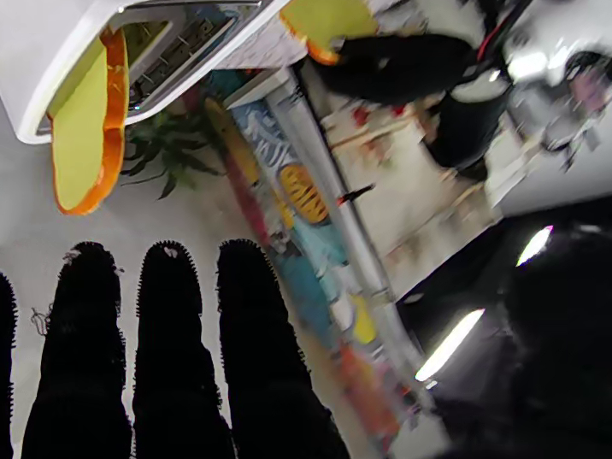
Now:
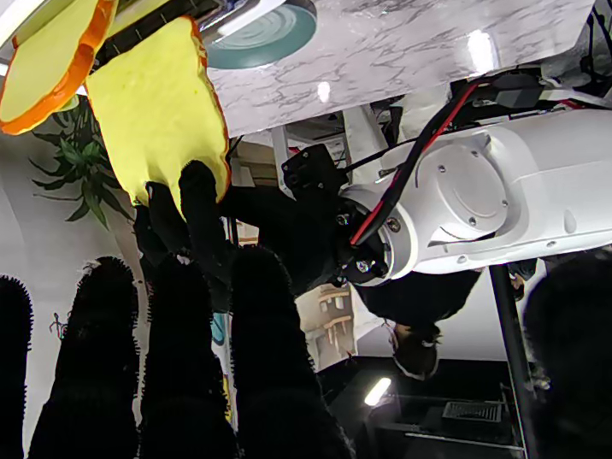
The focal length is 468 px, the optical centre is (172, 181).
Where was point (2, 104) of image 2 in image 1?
[58, 187]
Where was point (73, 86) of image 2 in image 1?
[112, 176]
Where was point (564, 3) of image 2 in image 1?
out of view
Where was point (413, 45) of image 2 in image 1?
out of view
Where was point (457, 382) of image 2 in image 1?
out of view
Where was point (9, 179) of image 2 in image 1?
hidden
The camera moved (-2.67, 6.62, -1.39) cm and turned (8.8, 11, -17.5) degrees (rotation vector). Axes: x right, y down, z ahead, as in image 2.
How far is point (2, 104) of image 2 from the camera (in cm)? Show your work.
Same point in image 1: (58, 187)
Lens distortion: small
With the camera's turn undone = (58, 187) rotated by (-8.8, -11, 17.5) degrees = (-51, 210)
Parallax in y = 210 - 104 = 106 px
Pixels from centre = 210 - 181 = 29 px
Depth = (focal length * move down - pixels from centre * move ahead) / parallax = (468 * 6.62 - 29 * (-1.39)) / 106 = (3098.16 - (-40.31)) / 106 = 3138.47 / 106 = 29.6 cm
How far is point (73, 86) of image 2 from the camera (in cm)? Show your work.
Same point in image 1: (112, 176)
Lens distortion: small
With the camera's turn undone = (112, 176) rotated by (-8.8, -11, 17.5) degrees = (11, 216)
Parallax in y = 216 - 86 = 130 px
Pixels from centre = 216 - 181 = 35 px
Depth = (focal length * move down - pixels from centre * move ahead) / parallax = (468 * 6.62 - 35 * (-1.39)) / 130 = (3098.16 - (-48.65)) / 130 = 3146.81 / 130 = 24.2 cm
